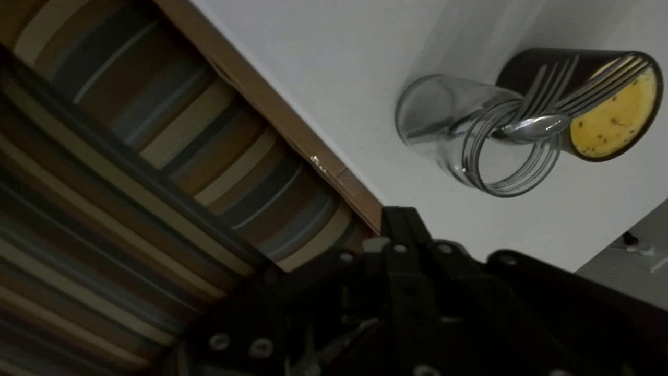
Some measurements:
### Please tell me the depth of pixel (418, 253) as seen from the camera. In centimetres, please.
12.9 centimetres

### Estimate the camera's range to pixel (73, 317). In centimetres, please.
65.8 centimetres

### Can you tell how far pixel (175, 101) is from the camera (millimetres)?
382 millimetres

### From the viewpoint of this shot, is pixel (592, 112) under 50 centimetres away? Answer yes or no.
Yes

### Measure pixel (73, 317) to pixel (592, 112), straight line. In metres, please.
0.795 metres

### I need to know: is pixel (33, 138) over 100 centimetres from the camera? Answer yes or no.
No

